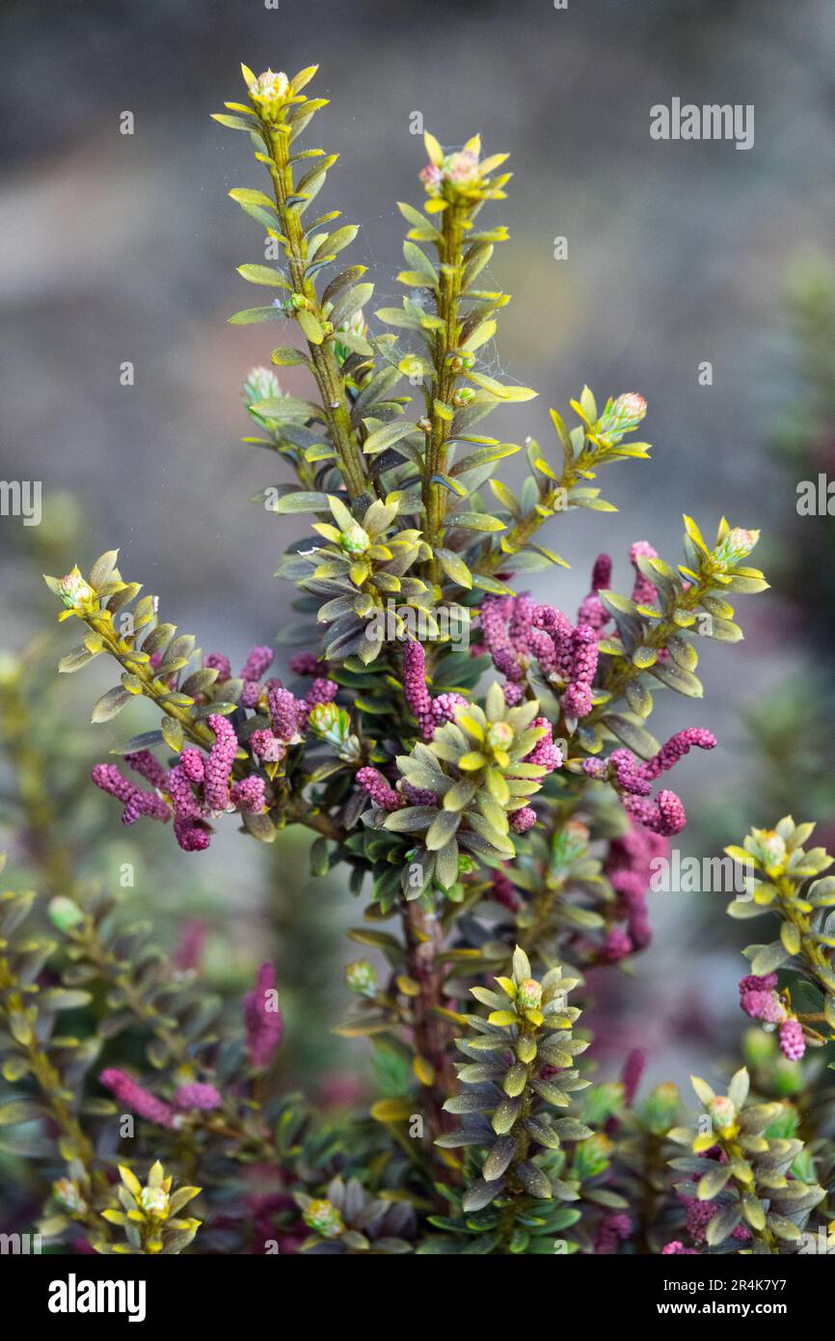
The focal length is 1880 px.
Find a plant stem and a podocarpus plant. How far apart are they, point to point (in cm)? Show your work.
Plant stem: pixel (315, 308), depth ≈ 32.1 cm
Podocarpus plant: pixel (433, 727), depth ≈ 32.7 cm
Offset across the image ≈ 7.5 cm
Depth offset = 32.7 - 32.1 = 0.6 cm
Straight-line distance = sqrt(offset across the image^2 + depth offset^2) = sqrt(7.5^2 + 0.6^2) = 7.5 cm
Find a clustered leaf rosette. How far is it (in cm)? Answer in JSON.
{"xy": [518, 1100], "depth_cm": 33.3}
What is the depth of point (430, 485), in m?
0.331
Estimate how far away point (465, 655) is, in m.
0.355
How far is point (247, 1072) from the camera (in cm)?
39.6
